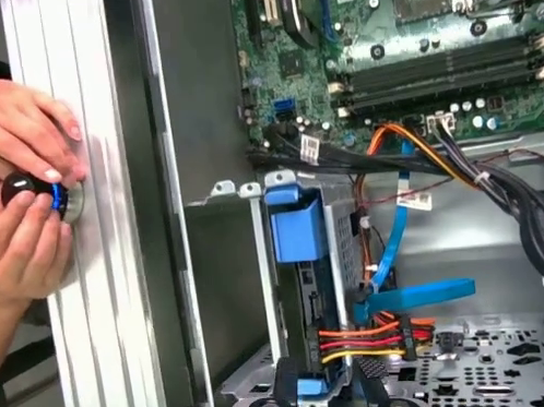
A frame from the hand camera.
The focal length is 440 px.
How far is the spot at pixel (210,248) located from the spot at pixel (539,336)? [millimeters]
250
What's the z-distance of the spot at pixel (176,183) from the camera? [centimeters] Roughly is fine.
24
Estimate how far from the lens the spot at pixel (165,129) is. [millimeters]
244
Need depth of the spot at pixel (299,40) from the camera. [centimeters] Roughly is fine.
32
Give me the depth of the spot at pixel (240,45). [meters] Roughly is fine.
0.39
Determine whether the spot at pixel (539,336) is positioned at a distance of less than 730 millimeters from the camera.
Yes.
